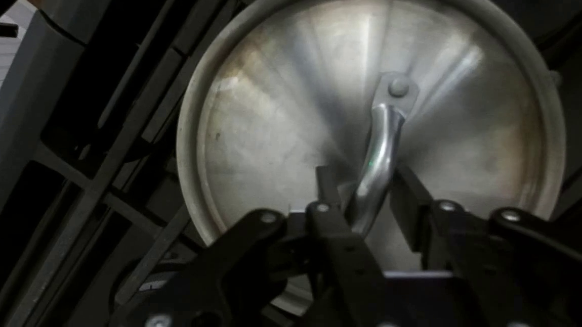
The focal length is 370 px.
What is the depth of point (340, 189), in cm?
18.7
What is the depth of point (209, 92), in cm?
19.6
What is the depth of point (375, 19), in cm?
17.7
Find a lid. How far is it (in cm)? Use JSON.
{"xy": [357, 22], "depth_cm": 17.9}
